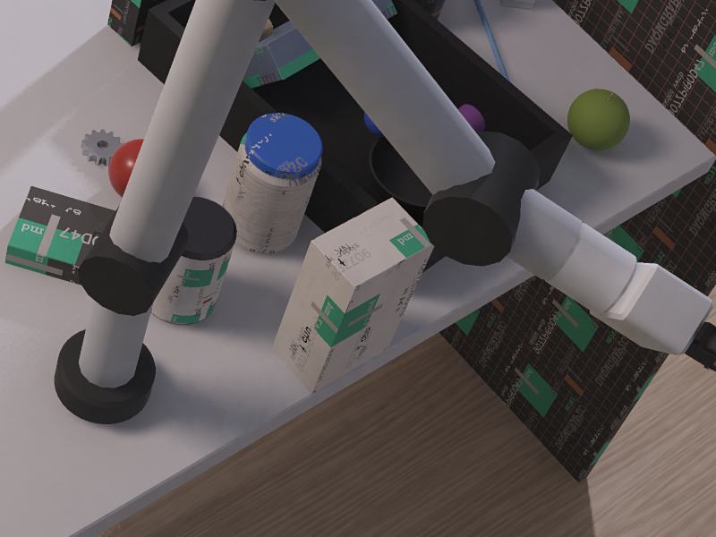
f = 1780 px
1. distance from the box at (x=351, y=294) to the gear at (x=98, y=141)? Reply in plain English.
Straight-line distance, the box at (x=351, y=294) to the gear at (x=98, y=141): 0.38 m.
2. Of the two, the spot at pixel (x=183, y=89) and the jar at (x=273, y=181), which is closest to the camera? Use a full sentence.
Of the spot at pixel (x=183, y=89) and the jar at (x=273, y=181), the camera is closer to the spot at pixel (x=183, y=89).
3. I'd like the distance from the camera to the can at (x=198, y=265). Use a full sentence.
The distance between the lens and the can at (x=198, y=265) is 1.61 m.
